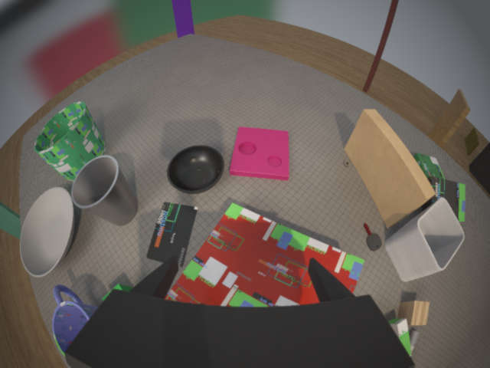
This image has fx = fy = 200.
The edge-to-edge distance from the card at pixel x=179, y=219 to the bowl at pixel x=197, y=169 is 1.8 centimetres.
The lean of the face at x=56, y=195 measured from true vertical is 39°.
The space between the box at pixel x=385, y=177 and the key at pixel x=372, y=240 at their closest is 2.5 centimetres.
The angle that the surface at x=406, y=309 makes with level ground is 90°.
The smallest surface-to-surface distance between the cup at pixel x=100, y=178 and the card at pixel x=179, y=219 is 3.8 centimetres.
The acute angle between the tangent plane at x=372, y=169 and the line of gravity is 0°.
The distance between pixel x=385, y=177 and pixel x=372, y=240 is 9.2 centimetres.
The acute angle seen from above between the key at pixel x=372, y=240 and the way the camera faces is 17°.
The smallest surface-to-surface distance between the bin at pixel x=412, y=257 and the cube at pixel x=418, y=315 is 3.2 centimetres.
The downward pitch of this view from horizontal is 57°.
